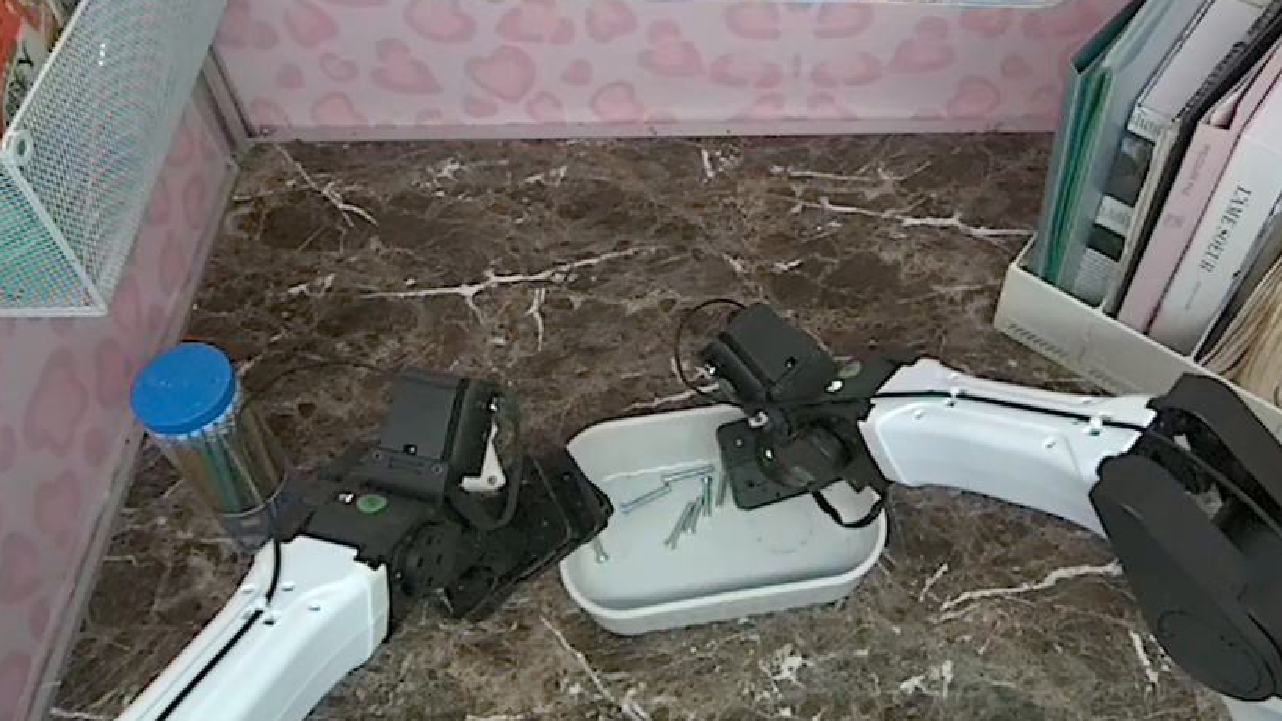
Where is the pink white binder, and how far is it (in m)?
(1249, 132), 0.862 m
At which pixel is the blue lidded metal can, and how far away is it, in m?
(199, 409), 0.789 m
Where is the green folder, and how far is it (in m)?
(1111, 72), 0.830 m
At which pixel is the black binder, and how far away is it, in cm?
(1193, 52), 94.0 cm
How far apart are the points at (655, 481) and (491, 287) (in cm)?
26.3
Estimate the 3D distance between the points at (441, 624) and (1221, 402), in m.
0.615
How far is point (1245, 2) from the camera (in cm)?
98.0
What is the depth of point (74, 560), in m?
0.985
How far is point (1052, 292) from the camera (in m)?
0.992
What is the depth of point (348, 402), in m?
1.029
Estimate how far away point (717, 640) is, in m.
0.892
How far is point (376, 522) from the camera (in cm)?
60.8
